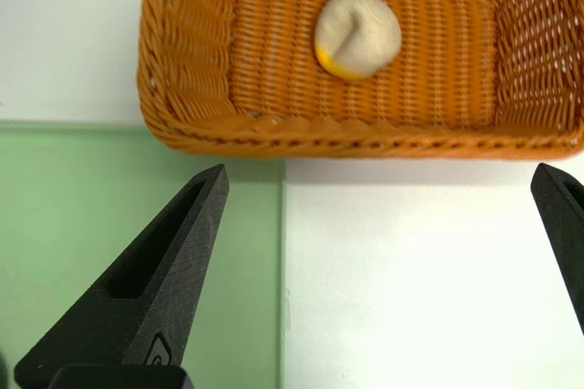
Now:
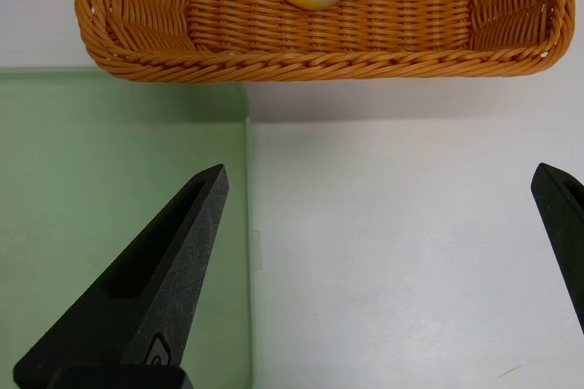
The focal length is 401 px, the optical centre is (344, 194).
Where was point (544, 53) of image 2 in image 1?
[574, 141]
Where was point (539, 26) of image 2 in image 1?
[568, 113]
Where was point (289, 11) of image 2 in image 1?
[326, 79]
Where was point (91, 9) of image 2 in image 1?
[151, 81]
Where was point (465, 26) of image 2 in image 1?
[491, 101]
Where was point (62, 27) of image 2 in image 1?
[104, 83]
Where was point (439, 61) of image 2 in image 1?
[479, 144]
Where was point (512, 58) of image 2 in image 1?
[545, 145]
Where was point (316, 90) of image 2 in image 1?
hidden
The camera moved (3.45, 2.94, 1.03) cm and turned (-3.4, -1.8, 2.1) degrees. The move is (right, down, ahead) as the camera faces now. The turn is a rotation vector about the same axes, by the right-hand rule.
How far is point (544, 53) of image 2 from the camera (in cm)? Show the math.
In image 1: (574, 141)
Lens distortion: small
Corrected for the turn = (574, 141) rotated by (3.4, 1.8, -2.1) degrees = (591, 106)
Disparity in y = 106 − 53 = 53 px
Pixels from centre = 106 − 194 = -88 px
Depth = (focal length × move down − pixels from centre × move ahead) / disparity = (401 × 2.94 − (-88) × 1.03) / 53 = (1178.94 − (-90.64)) / 53 = 1269.58 / 53 = 24.0 cm
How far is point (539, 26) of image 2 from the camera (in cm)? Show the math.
In image 1: (568, 113)
Lens distortion: small
Corrected for the turn = (568, 113) rotated by (3.4, 1.8, -2.1) degrees = (585, 77)
Disparity in y = 77 − 26 = 51 px
Pixels from centre = 77 − 194 = -117 px
Depth = (focal length × move down − pixels from centre × move ahead) / disparity = (401 × 2.94 − (-117) × 1.03) / 51 = (1178.94 − (-120.51)) / 51 = 1299.45 / 51 = 25.5 cm
